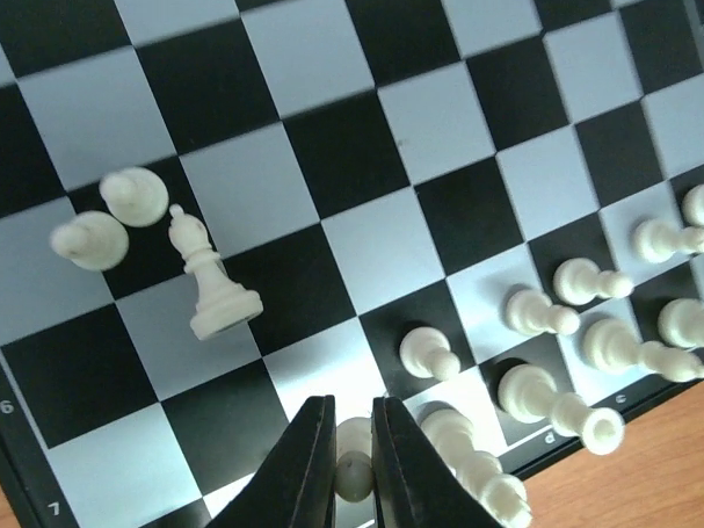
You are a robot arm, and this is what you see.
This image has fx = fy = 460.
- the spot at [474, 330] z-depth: 0.151 m
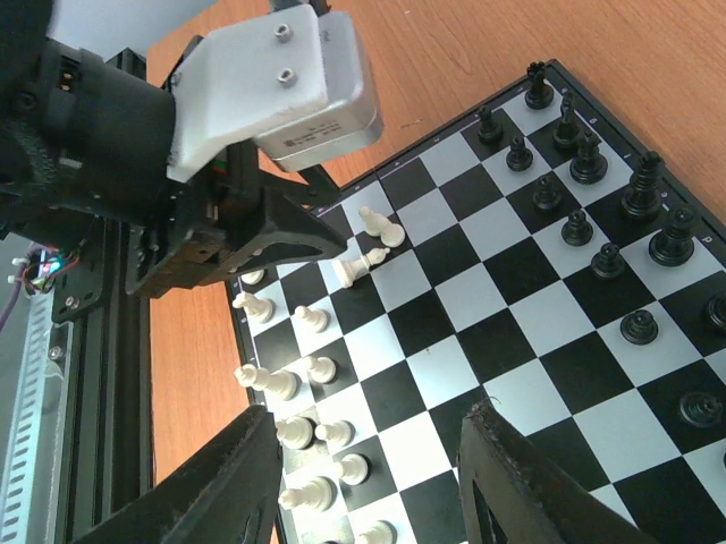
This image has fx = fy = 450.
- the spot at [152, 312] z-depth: 0.387 m
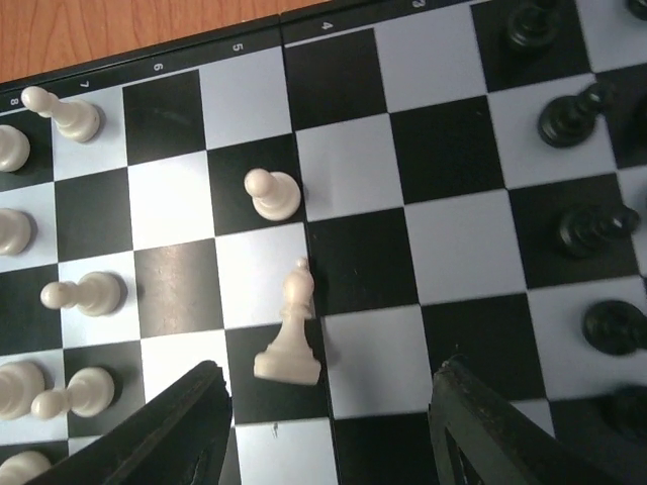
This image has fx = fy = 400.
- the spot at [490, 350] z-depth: 0.118 m
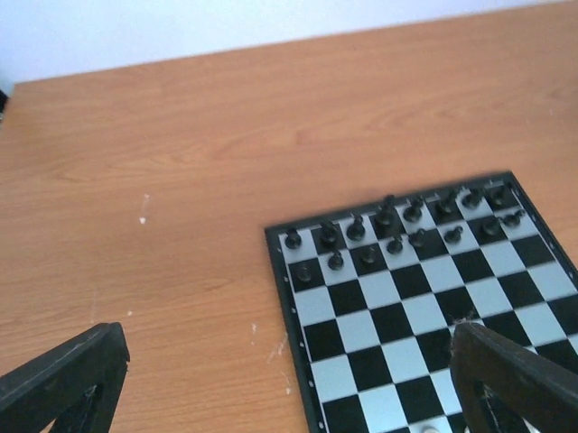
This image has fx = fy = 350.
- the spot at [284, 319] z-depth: 0.329 m
